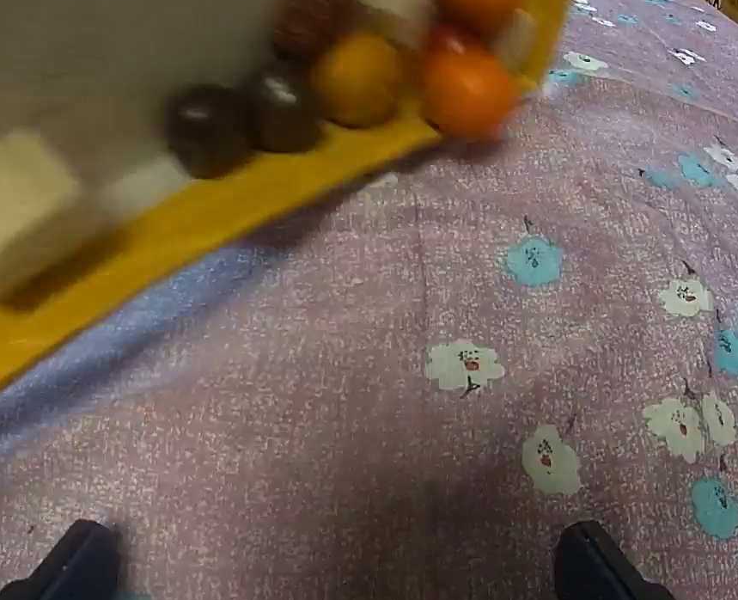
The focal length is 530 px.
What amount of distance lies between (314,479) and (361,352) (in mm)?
37

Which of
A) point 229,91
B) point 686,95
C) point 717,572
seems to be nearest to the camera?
point 717,572

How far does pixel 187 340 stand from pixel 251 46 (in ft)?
0.285

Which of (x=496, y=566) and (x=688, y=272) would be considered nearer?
(x=496, y=566)

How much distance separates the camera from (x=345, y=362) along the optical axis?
0.443 ft

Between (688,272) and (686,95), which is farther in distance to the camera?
(686,95)

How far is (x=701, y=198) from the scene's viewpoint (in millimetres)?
202

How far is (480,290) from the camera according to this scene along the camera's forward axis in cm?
15.4

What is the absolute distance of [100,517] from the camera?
0.337ft

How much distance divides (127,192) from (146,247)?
0.020 metres

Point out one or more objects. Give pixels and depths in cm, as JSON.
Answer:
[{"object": "yellower fruit", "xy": [356, 79], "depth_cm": 15.3}, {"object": "yellow-rimmed tray", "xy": [189, 228], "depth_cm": 12.6}]

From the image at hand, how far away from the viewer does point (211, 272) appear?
154mm

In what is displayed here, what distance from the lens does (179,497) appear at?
0.108 metres

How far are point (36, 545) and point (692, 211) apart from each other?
0.256 metres

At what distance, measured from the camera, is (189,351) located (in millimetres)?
135

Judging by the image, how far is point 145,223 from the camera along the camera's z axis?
123 mm

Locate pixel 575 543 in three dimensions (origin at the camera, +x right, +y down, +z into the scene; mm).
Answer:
(43, 48, 93)

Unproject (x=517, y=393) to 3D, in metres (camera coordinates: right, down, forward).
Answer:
(0.038, 0.023, 0.130)
